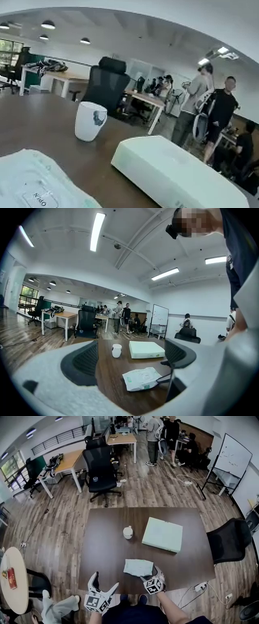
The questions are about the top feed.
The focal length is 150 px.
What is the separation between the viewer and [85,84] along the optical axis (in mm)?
2570

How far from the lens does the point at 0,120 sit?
297 millimetres

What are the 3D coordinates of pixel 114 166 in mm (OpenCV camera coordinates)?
(-28, 141, 324)

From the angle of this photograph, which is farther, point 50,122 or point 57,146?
point 50,122

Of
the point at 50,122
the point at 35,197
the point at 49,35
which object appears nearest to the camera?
the point at 35,197

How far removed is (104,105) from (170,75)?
404.5 centimetres

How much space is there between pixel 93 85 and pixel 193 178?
1785mm

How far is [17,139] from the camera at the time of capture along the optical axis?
0.258 metres

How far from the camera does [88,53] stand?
5.073 meters

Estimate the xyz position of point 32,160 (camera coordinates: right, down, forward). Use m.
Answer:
(-0.131, 0.076, 0.163)

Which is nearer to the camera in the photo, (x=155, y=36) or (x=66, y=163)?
(x=66, y=163)

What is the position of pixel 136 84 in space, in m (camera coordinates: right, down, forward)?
(0.203, -0.527, 4.340)

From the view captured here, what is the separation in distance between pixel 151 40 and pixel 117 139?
521.2cm

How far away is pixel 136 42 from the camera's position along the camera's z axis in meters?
5.181

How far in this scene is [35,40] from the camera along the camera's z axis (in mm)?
4628

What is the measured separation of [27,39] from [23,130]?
5980mm

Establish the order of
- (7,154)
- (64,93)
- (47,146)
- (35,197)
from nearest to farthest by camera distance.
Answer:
1. (35,197)
2. (7,154)
3. (47,146)
4. (64,93)

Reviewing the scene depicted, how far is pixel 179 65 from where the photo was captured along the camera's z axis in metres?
5.434

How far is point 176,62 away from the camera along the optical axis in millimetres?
5409

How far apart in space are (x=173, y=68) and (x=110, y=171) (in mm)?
5525

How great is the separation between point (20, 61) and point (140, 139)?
3.786 meters

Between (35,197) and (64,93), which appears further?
(64,93)

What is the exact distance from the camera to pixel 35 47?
15.356ft
